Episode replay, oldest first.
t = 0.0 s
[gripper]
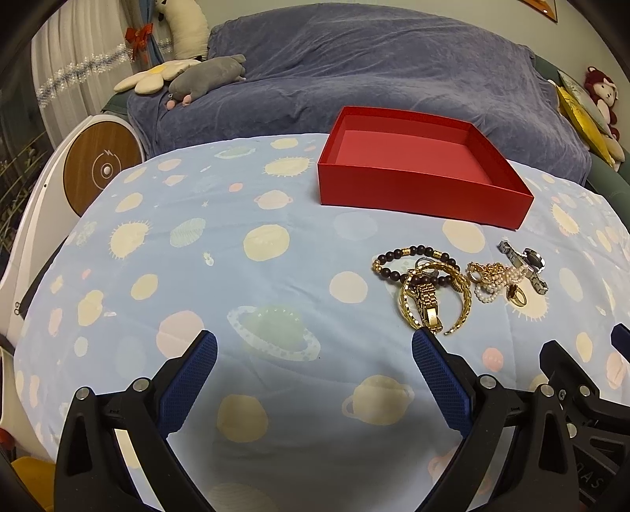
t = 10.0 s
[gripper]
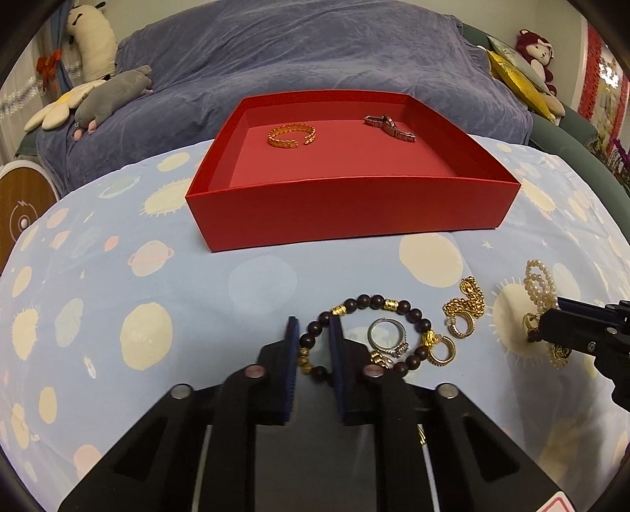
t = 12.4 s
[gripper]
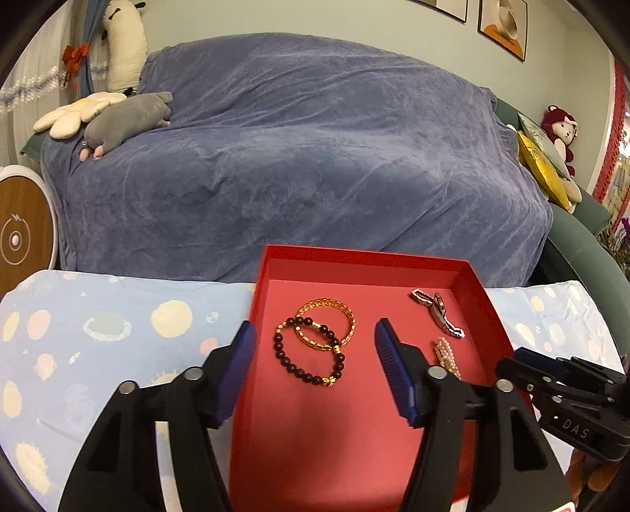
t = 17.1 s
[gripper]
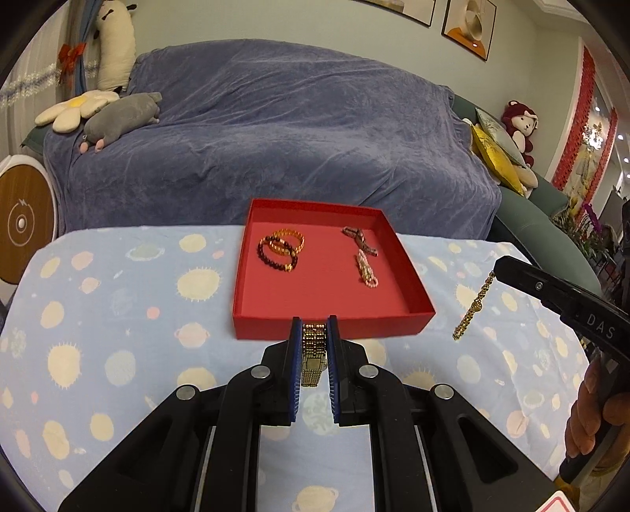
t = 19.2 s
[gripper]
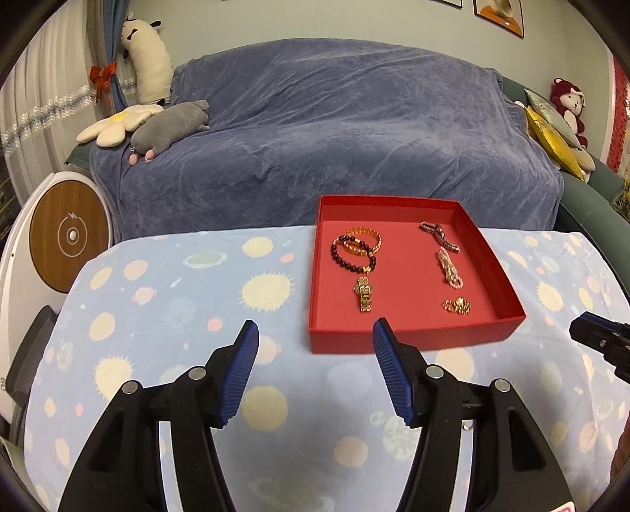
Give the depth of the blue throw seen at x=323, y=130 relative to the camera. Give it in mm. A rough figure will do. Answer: 823
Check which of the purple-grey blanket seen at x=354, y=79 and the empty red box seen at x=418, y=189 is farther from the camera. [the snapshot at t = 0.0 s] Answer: purple-grey blanket
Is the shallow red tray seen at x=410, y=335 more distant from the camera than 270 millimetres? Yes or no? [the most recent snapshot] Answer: No
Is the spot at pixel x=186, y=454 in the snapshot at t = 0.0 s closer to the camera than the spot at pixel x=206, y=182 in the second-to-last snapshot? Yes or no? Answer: Yes
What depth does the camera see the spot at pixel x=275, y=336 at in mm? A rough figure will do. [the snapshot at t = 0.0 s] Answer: 166
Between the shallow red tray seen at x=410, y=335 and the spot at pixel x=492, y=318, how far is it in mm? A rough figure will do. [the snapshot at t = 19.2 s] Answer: 144
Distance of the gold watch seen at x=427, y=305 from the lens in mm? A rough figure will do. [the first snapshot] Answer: 162
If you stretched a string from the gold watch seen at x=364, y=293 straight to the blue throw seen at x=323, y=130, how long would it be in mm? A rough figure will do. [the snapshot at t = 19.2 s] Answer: 767
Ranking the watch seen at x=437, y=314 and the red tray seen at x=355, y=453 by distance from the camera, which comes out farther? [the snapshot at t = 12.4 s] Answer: watch
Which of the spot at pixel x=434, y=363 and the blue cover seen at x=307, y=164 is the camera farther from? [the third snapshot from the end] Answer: blue cover seen at x=307, y=164
